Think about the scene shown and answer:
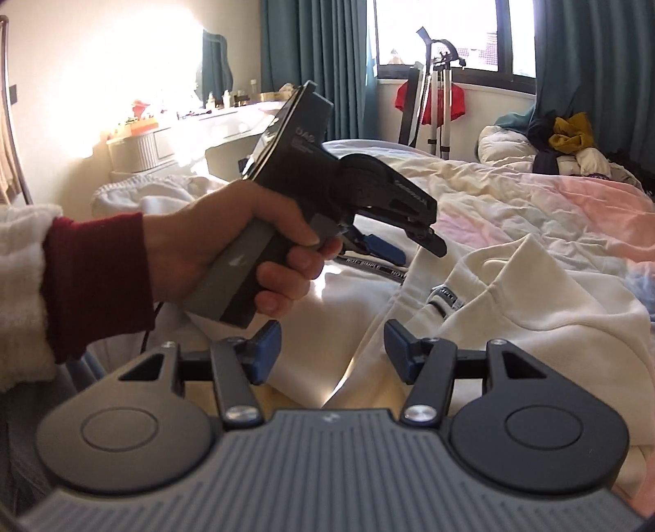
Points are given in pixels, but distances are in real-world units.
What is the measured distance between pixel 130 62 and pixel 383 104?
1510mm

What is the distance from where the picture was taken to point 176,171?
1194 millimetres

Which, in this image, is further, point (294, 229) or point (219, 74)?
point (219, 74)

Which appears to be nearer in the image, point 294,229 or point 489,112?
point 294,229

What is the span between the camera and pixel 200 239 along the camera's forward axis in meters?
0.180

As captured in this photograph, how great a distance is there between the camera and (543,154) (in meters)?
0.976

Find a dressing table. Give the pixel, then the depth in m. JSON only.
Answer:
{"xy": [184, 123], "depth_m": 1.160}

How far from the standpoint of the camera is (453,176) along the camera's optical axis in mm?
612

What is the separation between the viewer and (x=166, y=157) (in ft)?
3.713

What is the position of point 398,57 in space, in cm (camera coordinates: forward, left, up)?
(162.0, -41.4, 125.5)

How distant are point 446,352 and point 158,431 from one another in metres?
0.078

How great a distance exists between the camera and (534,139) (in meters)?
1.057

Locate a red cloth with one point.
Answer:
(458, 102)

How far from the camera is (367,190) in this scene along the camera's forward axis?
0.683 feet

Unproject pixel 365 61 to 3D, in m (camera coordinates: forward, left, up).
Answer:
(1.513, -0.188, 1.122)

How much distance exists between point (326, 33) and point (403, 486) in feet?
6.849

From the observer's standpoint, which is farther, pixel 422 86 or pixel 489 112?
pixel 489 112

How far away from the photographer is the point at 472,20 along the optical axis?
127.2 cm

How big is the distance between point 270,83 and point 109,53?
1.196m
